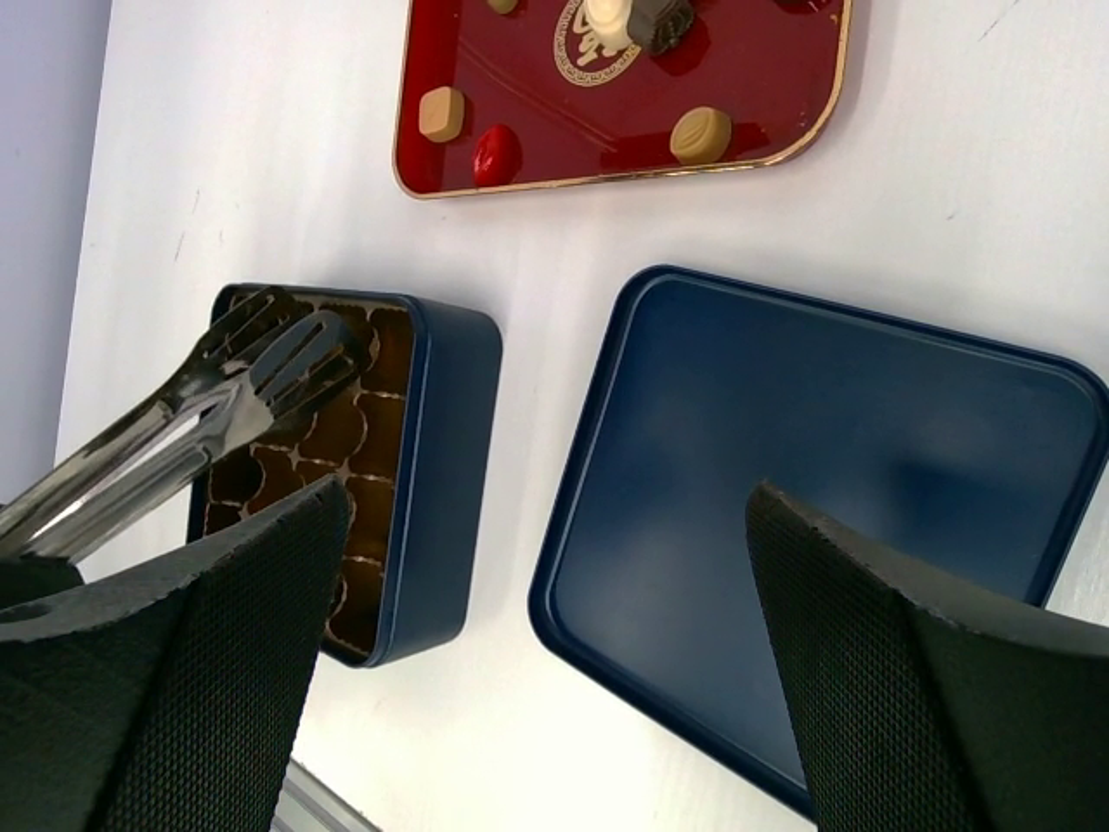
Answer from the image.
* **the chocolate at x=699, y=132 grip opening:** 2.4 cm.
